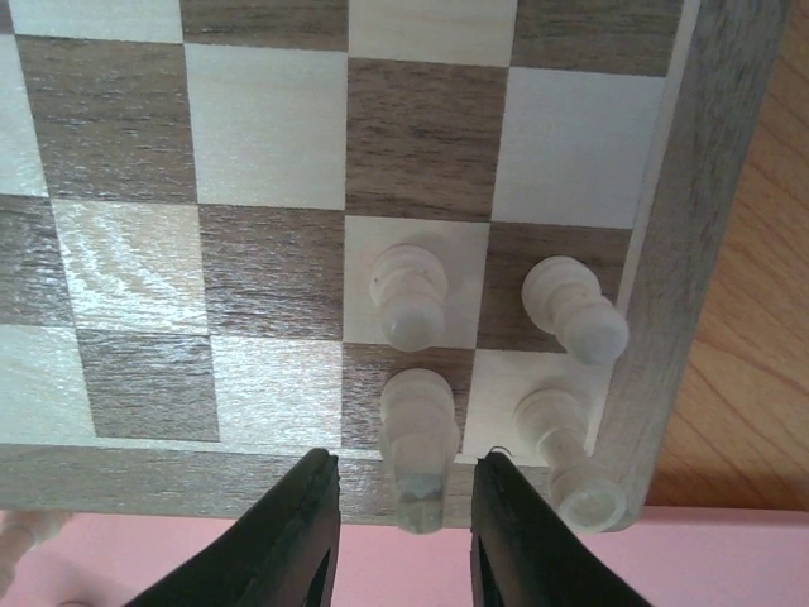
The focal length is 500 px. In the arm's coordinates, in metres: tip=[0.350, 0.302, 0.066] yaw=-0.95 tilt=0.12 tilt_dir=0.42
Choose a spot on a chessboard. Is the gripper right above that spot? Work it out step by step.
Chessboard: at (215, 161)
Spot straight below the gripper: (410, 478)
Gap right in the picture ≈ -0.040 m
Gap up in the picture ≈ 0.057 m
Picture right, in the arm's axes = (cos(yaw), sin(yaw)) = (cos(-0.95), sin(-0.95)) = (0.582, -0.813)
Picture up, in the arm's axes = (-sin(yaw), cos(yaw)) = (0.813, 0.582)
Move = gap right × picture right + gap up × picture up = -0.040 × (0.582, -0.813) + 0.057 × (0.813, 0.582) = (0.023, 0.066) m
Target = tip + move = (0.350, 0.302) + (0.023, 0.066) = (0.373, 0.368) m
Length of the move = √(0.023² + 0.066²) = 0.070 m
Lined up (within 0.02 m)? 0.070 ≥ 0.02, so no
